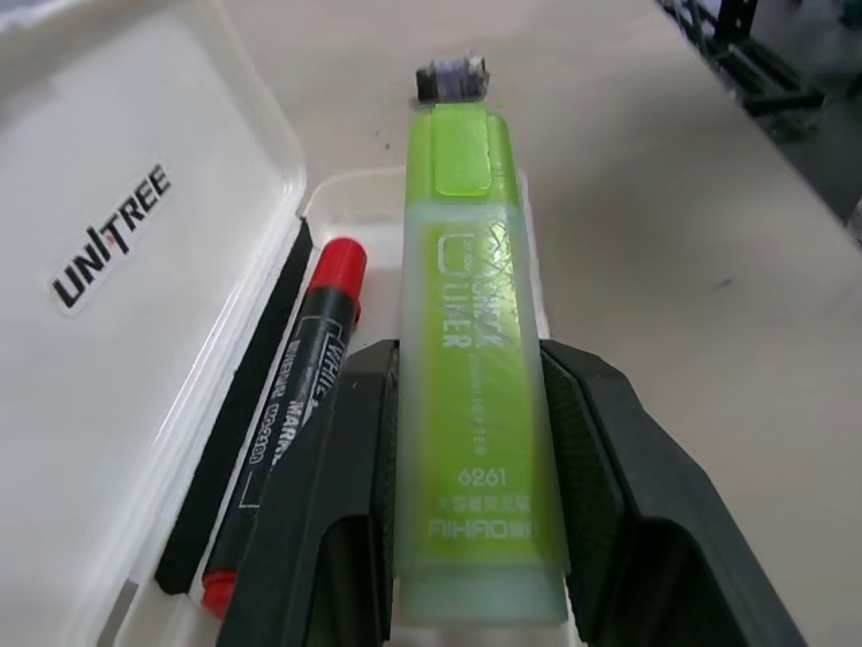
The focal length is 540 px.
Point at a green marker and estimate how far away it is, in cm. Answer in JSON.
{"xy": [480, 535], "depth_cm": 7.3}
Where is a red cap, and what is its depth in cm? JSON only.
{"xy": [220, 582], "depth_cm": 10.9}
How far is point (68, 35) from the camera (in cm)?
11.9
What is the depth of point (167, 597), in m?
0.121
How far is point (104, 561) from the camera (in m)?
0.115
